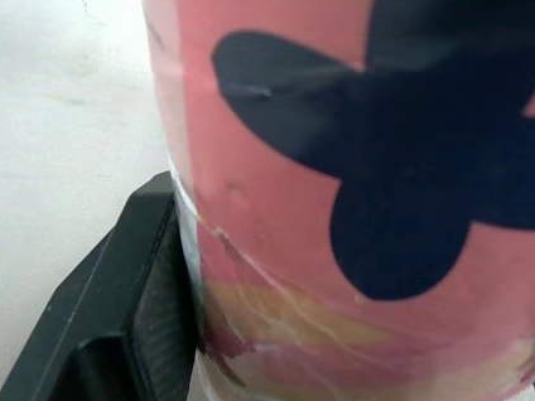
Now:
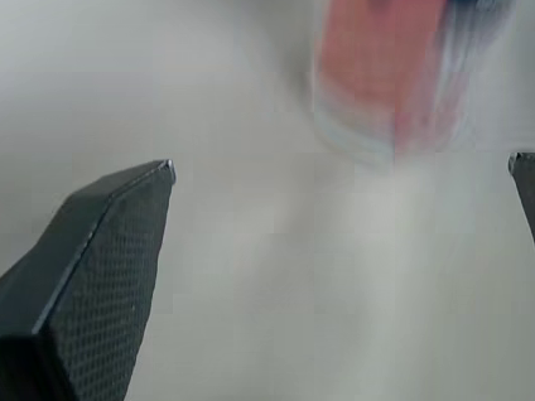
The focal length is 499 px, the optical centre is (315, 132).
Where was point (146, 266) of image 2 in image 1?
on the gripper
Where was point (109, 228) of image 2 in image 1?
on the gripper
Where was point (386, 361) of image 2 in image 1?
out of view
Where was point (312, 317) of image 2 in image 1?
out of view
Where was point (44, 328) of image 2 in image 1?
on the gripper
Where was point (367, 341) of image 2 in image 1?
out of view
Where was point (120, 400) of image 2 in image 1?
on the gripper
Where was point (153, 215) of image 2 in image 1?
on the gripper
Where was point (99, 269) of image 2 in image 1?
on the gripper
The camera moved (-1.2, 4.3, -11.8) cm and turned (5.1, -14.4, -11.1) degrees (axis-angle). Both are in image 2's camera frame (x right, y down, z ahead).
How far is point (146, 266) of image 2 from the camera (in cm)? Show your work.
Match in image 1: it moves with the camera, so can't triangulate
Depth ≈ 8.7 cm
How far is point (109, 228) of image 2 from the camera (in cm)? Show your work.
Match in image 1: it moves with the camera, so can't triangulate
Depth ≈ 7.1 cm
